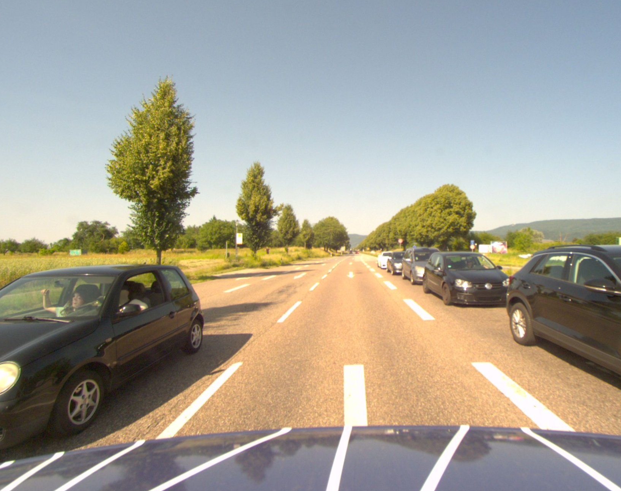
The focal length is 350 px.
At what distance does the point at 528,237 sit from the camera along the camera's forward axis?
7453 cm

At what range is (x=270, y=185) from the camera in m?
39.8

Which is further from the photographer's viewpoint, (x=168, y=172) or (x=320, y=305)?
(x=168, y=172)

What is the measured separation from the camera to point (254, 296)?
43.8 ft

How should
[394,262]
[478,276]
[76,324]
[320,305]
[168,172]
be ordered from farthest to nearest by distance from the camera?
[394,262], [168,172], [320,305], [478,276], [76,324]

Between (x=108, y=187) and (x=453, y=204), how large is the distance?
68.7 m

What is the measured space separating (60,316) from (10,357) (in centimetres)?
149

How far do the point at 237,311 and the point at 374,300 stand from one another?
424cm

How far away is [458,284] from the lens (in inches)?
333

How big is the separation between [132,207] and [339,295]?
12.6 meters

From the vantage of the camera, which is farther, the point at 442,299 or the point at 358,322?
the point at 442,299

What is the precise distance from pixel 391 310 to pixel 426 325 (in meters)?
1.97

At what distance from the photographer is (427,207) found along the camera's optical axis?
77363 millimetres

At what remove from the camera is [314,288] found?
49.1 ft

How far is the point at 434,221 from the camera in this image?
7430 cm

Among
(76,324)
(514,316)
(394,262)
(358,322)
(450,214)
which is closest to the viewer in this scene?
(76,324)

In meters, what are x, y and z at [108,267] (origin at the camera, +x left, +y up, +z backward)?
(13.15, -1.48, -24.64)

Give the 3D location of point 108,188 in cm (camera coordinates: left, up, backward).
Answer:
(1044, 296, -1966)

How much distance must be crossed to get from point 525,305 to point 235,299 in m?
9.70

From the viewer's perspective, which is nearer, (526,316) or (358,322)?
(526,316)

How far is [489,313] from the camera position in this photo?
26.8ft

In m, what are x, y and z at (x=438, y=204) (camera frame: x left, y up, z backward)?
(-29.07, 9.24, -74.39)

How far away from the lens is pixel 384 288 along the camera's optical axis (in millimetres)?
14483
